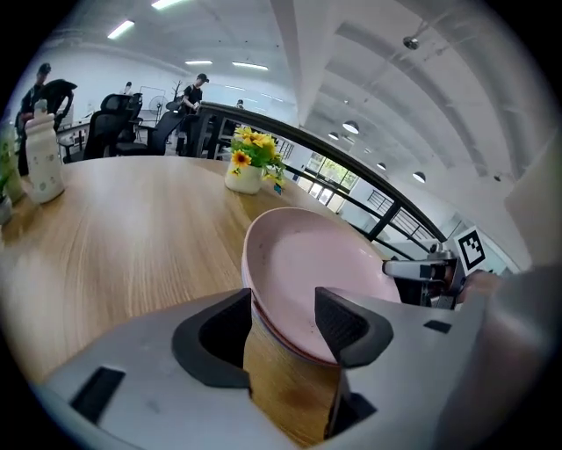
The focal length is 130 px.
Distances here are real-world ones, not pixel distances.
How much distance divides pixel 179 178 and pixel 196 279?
281 mm

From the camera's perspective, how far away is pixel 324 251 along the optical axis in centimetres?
23.1

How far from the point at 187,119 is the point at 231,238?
1.469 metres

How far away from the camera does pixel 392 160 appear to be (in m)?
4.663

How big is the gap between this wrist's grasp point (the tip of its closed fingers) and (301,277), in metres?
0.075

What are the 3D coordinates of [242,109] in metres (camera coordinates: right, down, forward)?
(-0.255, -0.716, 0.653)

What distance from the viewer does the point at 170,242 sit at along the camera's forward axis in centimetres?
15.1

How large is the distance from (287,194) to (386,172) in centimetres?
726.2

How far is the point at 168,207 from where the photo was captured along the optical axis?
0.192 metres

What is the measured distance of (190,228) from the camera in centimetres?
18.4

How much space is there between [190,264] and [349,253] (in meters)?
0.264

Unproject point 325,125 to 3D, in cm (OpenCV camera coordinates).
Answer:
(176.0, -420.9, 472.7)

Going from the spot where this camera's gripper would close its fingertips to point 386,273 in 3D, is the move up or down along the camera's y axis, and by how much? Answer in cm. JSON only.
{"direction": "down", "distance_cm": 2.9}

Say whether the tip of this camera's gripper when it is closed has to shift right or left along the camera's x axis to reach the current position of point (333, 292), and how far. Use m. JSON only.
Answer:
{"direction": "right", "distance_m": 0.031}

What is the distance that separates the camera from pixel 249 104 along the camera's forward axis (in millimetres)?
3740

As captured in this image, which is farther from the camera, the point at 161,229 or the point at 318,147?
the point at 318,147

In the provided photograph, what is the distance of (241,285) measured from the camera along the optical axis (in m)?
0.152

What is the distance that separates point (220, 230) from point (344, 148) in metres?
6.672

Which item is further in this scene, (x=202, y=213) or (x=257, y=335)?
(x=202, y=213)

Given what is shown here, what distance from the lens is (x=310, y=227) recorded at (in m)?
0.246

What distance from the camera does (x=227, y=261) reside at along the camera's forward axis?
171 mm

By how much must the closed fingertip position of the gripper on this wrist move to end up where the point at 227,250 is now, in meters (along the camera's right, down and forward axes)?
(-0.091, -0.015, 0.076)

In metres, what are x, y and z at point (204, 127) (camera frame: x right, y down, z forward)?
(-0.576, -0.699, 0.748)

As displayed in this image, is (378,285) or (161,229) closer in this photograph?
(161,229)

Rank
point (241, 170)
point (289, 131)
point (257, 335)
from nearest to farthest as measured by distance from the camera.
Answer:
point (257, 335) < point (241, 170) < point (289, 131)

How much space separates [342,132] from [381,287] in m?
6.497

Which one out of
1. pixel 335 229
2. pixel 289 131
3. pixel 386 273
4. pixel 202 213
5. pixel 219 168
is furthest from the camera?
pixel 289 131
